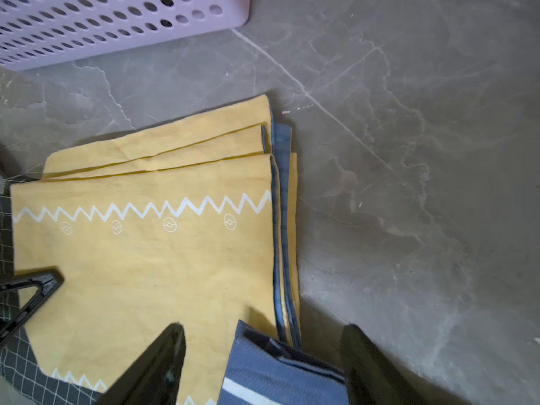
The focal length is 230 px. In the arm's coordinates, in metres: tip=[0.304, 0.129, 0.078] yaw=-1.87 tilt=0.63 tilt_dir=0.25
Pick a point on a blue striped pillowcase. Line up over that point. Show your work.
Blue striped pillowcase: pixel (278, 375)
Going straight down, the gripper lands at: (291, 294)
Offset right in the picture ≈ -0.005 m
Offset up in the picture ≈ -0.041 m
Picture right, in the arm's axes = (cos(yaw), sin(yaw)) = (cos(-1.87), sin(-1.87)) = (-0.295, -0.956)
Picture up, in the arm's axes = (-sin(yaw), cos(yaw)) = (0.956, -0.295)
Move = offset right × picture right + offset up × picture up = -0.005 × (-0.295, -0.956) + (-0.041) × (0.956, -0.295) = (-0.038, 0.017) m
New position = tip + move = (0.304, 0.129) + (-0.038, 0.017) = (0.266, 0.146) m
Distance to move = √((-0.038)² + 0.017²) = 0.042 m
Lined up to begin with (within 0.02 m)? 0.042 ≥ 0.02, so no
